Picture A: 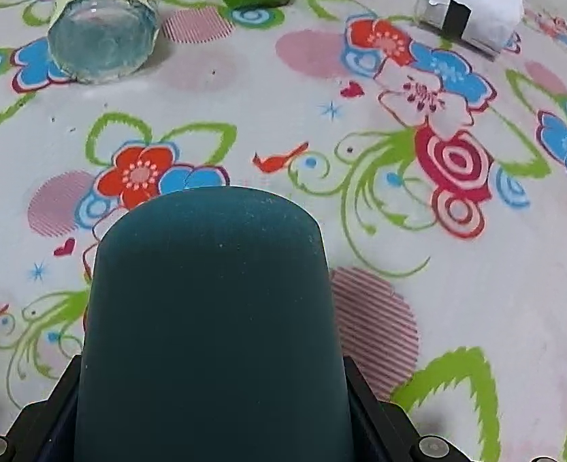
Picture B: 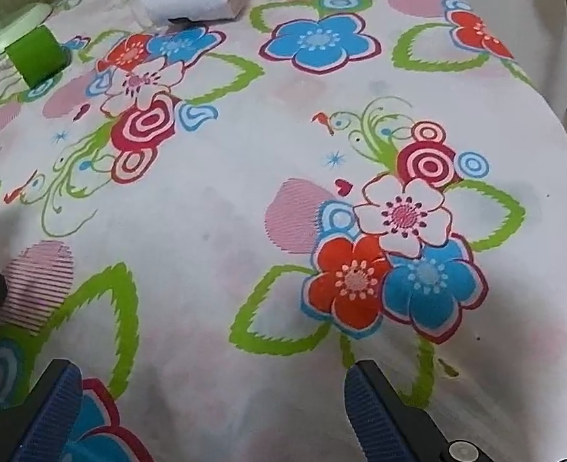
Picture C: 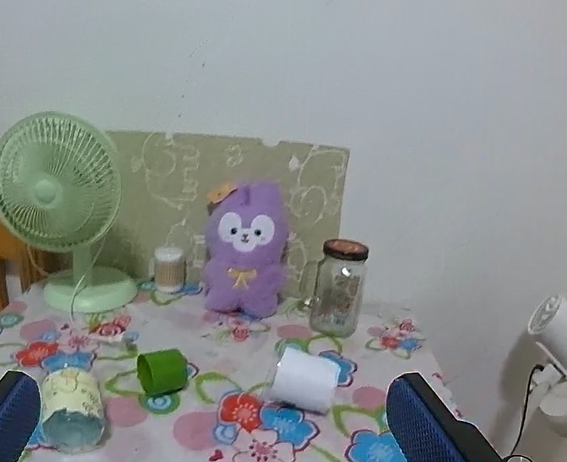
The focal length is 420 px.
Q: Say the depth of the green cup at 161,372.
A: About 44.3 cm
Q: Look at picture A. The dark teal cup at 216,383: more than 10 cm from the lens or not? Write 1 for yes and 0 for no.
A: 0
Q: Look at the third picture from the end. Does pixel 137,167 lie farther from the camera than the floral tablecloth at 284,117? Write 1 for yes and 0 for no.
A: 0
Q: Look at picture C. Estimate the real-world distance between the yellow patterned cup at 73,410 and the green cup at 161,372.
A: About 13.0 cm
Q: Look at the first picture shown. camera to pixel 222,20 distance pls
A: About 27.4 cm
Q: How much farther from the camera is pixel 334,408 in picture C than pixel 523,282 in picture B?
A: 33.8 cm
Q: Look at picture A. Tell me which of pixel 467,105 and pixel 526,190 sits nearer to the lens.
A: Pixel 526,190
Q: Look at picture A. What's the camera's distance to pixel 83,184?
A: About 17.7 cm
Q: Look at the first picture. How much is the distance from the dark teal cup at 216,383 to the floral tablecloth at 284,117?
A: About 17.1 cm
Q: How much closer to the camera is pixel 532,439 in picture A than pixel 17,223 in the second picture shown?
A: 8.1 cm
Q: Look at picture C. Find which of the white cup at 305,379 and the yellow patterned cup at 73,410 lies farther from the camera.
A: The white cup
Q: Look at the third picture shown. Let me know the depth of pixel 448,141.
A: About 72.2 cm
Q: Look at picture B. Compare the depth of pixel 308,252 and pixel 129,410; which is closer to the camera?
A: Pixel 129,410
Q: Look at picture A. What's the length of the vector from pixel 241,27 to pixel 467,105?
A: About 16.2 cm
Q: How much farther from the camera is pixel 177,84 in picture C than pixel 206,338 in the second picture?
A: 54.5 cm
